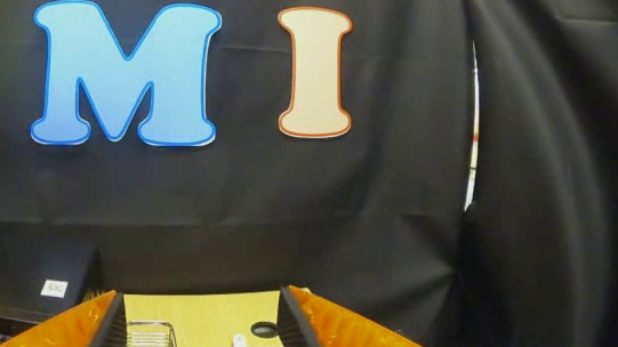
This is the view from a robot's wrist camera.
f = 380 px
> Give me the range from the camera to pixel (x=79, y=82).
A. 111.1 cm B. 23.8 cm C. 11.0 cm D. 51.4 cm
D
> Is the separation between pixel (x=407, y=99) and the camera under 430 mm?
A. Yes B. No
B
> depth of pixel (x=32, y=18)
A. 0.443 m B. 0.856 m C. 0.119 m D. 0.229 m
A
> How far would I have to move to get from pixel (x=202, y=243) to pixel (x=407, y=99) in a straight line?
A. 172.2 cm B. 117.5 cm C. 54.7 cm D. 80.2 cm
C
